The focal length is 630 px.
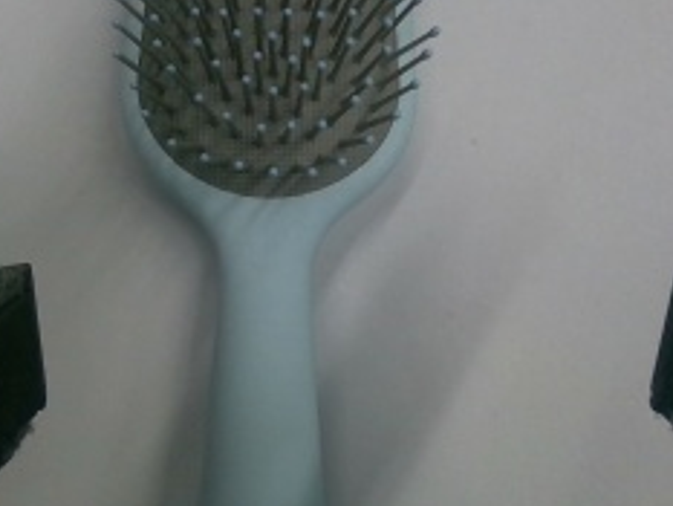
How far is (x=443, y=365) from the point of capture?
157mm

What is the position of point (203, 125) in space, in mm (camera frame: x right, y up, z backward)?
(-31, 29, -141)

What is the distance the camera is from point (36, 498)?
0.139 meters

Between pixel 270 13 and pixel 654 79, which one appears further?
pixel 654 79

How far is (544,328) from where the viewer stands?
162 mm

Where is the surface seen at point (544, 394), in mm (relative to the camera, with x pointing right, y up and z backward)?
(51, -35, -158)

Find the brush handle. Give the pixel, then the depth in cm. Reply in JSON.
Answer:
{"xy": [267, 391], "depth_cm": 13.4}

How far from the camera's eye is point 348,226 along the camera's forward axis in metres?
0.163

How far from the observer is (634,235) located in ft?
0.560

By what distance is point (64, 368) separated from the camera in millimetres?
147

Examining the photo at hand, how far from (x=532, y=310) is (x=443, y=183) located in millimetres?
40

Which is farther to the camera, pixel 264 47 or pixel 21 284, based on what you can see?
pixel 264 47

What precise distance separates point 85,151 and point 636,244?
147 millimetres

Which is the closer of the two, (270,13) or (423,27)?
(270,13)

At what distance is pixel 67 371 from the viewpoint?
5.78 inches

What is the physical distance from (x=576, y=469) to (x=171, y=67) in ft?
0.435

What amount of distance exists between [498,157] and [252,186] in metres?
0.070

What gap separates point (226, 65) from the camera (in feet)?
0.439
